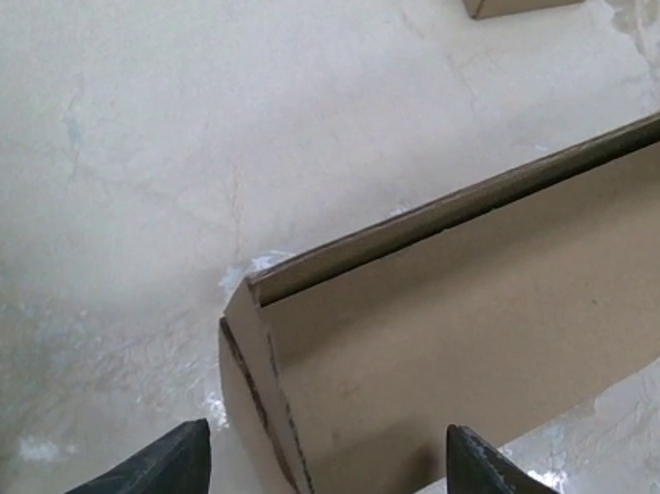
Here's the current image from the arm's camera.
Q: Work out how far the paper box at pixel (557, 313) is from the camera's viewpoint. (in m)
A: Relative to the camera, the paper box at pixel (557, 313) sits at a depth of 0.172 m.
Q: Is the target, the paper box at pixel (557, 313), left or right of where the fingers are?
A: The paper box at pixel (557, 313) lies to the gripper's right.
